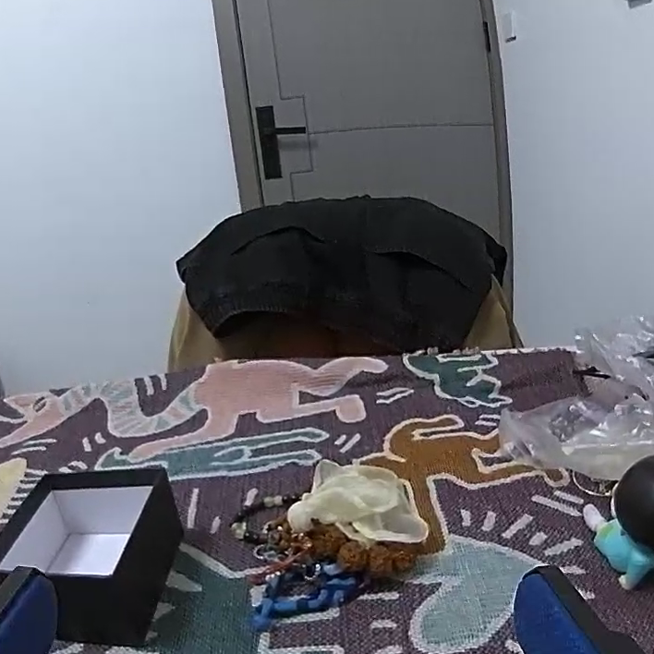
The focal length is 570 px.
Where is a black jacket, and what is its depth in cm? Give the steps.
Location: (394, 271)
Edges: (183, 256), (491, 282)
Size in the image = sqrt((491 - 183)^2 + (282 - 256)^2) = 309 px
Physical size ≈ 46.8 cm
Depth = focal length * physical size / size in the image = 570 * 46.8 / 309 = 86.3 cm
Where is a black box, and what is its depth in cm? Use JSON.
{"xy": [102, 534], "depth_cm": 42.6}
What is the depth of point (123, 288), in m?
1.849
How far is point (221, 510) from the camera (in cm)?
44.5
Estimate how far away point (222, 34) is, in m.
1.463
